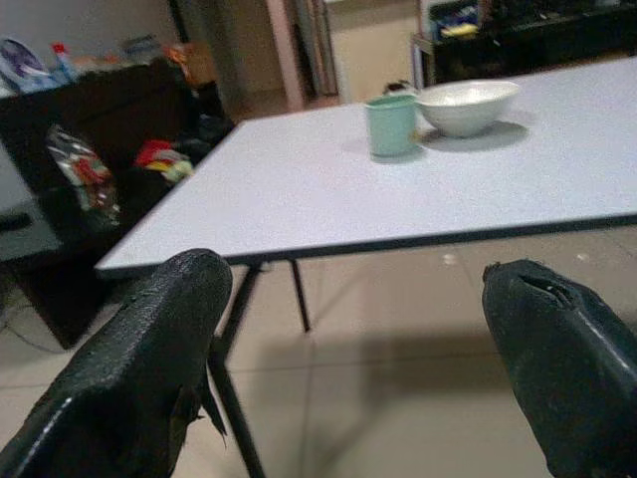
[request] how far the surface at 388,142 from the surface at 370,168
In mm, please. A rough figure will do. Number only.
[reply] 49
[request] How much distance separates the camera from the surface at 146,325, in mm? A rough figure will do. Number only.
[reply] 66
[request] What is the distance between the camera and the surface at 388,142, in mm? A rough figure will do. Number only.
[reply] 574
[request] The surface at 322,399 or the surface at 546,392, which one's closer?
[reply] surface at 546,392
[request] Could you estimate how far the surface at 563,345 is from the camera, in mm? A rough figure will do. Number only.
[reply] 72
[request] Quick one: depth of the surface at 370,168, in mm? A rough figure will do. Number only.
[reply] 562
